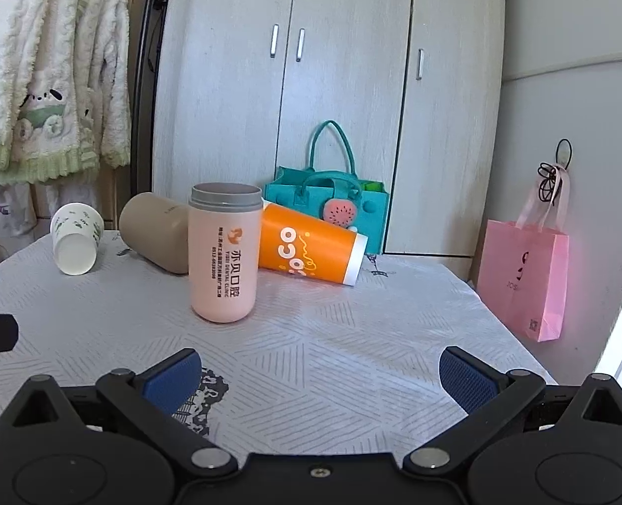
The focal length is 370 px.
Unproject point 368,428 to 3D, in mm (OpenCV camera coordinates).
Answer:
(35, 107, 206)

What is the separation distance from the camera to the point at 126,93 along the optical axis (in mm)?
829

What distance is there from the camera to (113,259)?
1.336ft

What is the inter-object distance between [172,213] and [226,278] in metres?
0.132

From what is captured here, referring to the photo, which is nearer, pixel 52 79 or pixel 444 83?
pixel 52 79

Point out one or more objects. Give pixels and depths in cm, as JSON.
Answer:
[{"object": "teal bag", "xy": [339, 204], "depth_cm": 83.0}, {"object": "tan cup", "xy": [155, 232], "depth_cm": 37.0}, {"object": "orange cup", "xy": [311, 251], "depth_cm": 39.3}, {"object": "pink cup", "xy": [223, 253], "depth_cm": 27.8}, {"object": "pink paper bag", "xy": [525, 279], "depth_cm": 80.7}]

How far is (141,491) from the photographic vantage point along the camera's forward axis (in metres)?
0.044

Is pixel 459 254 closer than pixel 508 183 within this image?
No

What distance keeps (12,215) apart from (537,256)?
1.583 meters

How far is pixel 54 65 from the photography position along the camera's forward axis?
0.555 meters

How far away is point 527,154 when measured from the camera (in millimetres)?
935

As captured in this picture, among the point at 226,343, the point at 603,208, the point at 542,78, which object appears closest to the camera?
the point at 226,343

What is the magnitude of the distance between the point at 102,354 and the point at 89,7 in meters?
0.852

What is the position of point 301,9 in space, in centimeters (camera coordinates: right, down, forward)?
(-2.8, -67.4, 86.6)

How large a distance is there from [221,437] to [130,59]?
109.4 cm

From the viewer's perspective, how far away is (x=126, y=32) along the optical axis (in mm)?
770

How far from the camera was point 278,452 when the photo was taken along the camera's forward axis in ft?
0.594

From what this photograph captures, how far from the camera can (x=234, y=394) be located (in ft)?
0.735
